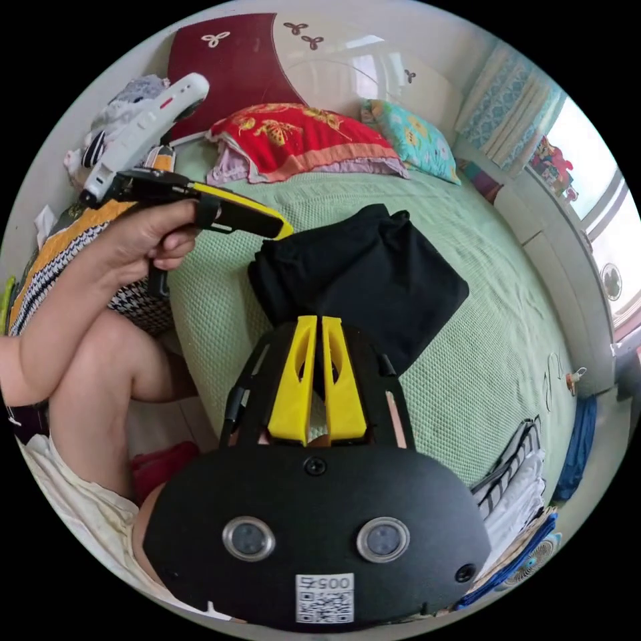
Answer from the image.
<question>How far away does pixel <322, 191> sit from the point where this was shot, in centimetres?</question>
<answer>Depth: 33.0 cm.</answer>
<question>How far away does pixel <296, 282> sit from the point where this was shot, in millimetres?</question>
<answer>The depth is 215 mm.</answer>
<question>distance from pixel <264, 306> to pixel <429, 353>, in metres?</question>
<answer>Close to 0.231 m.</answer>
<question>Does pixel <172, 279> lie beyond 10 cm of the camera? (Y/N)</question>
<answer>Y</answer>
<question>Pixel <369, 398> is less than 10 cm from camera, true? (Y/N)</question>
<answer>Y</answer>
